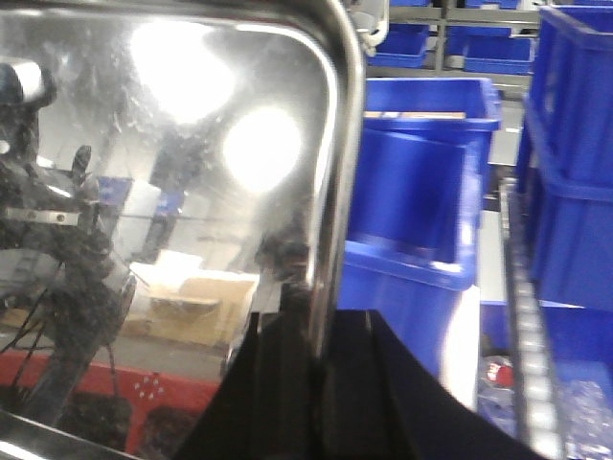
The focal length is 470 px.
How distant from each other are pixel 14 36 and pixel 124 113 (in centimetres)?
6.1

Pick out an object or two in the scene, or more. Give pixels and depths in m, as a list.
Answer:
- roller track [523,315]: 0.620 m
- silver tray [173,192]: 0.162 m

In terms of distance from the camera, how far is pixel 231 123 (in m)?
0.160

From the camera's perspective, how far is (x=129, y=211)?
16.5 centimetres

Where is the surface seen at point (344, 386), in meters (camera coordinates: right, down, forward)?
(0.007, 0.033, 0.092)

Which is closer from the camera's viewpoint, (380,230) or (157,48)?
(157,48)

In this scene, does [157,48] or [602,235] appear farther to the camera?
[602,235]

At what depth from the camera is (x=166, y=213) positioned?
0.162 metres

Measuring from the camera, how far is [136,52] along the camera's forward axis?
174 mm

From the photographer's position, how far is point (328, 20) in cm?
14.9

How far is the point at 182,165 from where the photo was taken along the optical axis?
0.161 metres

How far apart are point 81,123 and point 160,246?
6.1 cm

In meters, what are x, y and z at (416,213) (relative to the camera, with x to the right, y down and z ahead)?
(0.189, -0.004, 0.816)

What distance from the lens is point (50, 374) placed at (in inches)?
6.91

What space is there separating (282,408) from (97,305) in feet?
0.315

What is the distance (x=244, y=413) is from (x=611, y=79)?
572 mm

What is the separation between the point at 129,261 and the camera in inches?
6.22

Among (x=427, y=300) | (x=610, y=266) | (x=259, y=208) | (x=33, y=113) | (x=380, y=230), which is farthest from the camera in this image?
(x=380, y=230)
